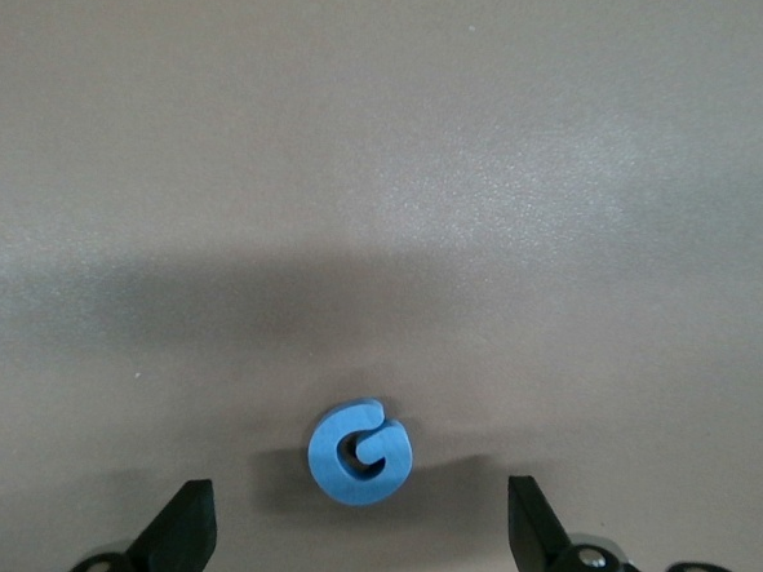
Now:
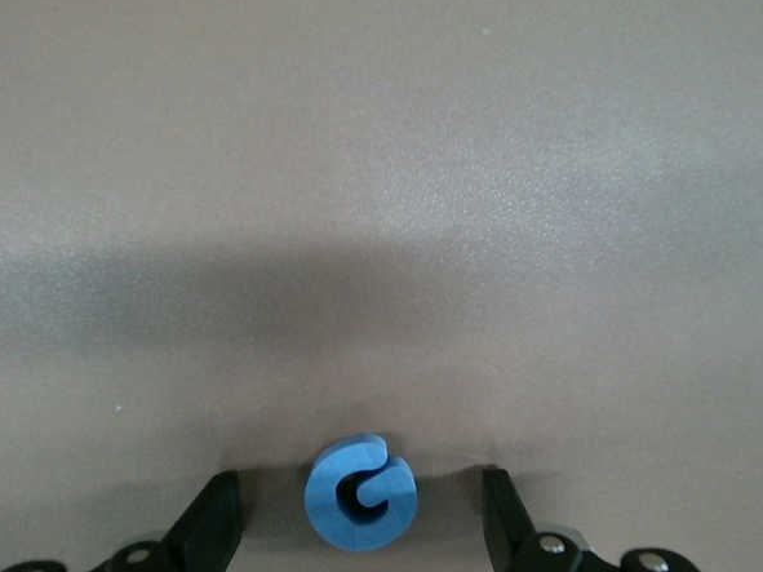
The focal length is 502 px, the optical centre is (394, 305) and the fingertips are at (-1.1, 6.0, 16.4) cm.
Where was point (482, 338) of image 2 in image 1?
[482, 331]
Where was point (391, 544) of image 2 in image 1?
[389, 500]
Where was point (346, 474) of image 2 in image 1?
[346, 433]
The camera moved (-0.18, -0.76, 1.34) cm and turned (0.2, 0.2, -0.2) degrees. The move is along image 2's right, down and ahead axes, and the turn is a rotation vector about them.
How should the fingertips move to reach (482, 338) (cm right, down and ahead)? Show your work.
Same point in image 1: (482, 331)
Lens distortion: small
Without the rotation = (482, 331) rotated by (-0.2, -0.2, 0.2) degrees = (480, 333)
Disparity in y = 333 - 338 = -5 px, too small to triangulate
Depth by eye ≈ 14.5 cm
Right of the camera = (x - centre x) * depth / focal length = (482 - 394) * 14.5 / 502 = 2.5 cm
Down from the camera = (y - centre y) * depth / focal length = (338 - 305) * 14.5 / 502 = 1.0 cm
Offset = (right, down, depth) - fingertips = (2.5, 1.0, 14.5) - (-1.1, 6.0, 16.4) = (3.6, -5.0, -1.9) cm
Between the fingers? no
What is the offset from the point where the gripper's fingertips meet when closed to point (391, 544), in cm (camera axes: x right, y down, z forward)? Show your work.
Same point in image 1: (389, 500)
Lens distortion: small
Without the rotation = (389, 500) rotated by (-0.2, -0.2, 0.2) degrees = (387, 502)
Disparity in y = 502 - 544 = -42 px
Pixels from centre = 502 - 305 = 197 px
Depth = (focal length * move down - pixels from centre * move ahead) / disparity = (502 * (-0.76) - 197 * 1.34) / (-42) = (-381.52 - 263.98) / (-42) = -645.5 / (-42) = 15.4 cm
Right of the camera = (x - centre x) * depth / focal length = (391 - 394) * 15.4 / 502 = -0.1 cm
Down from the camera = (y - centre y) * depth / focal length = (544 - 305) * 15.4 / 502 = 7.3 cm
Offset = (right, down, depth) - fingertips = (-0.1, 7.3, 15.4) - (-1.1, 6.0, 16.4) = (1.0, 1.3, -1.0) cm
Between the fingers? maybe
